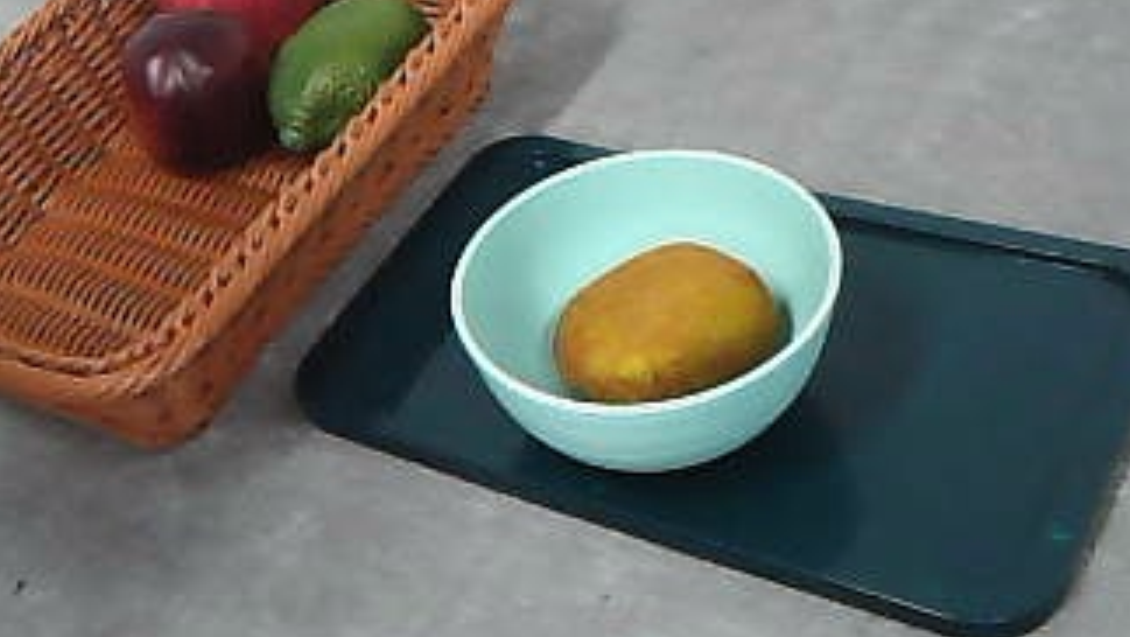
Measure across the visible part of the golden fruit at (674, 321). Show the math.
True size: about 6.8 cm
Edge pixels: (565, 376), (759, 279)
Size in pixels = sqrt((759 - 565)^2 + (376 - 279)^2) = 217 px
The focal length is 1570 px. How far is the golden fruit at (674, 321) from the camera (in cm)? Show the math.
Distance from the camera = focal length * true size / size in pixels = 1570 * 6.8 / 217 = 49.2 cm
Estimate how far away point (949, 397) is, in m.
0.500
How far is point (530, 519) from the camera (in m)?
0.505
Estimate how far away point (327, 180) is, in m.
0.547
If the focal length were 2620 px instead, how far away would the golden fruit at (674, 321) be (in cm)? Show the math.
Distance from the camera = focal length * true size / size in pixels = 2620 * 6.8 / 217 = 82.1 cm
